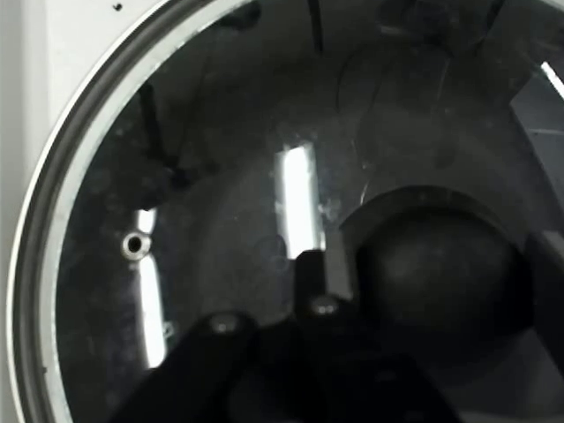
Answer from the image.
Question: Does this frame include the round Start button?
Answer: Nope

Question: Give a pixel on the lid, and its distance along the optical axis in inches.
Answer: [406, 93], 8.6 inches

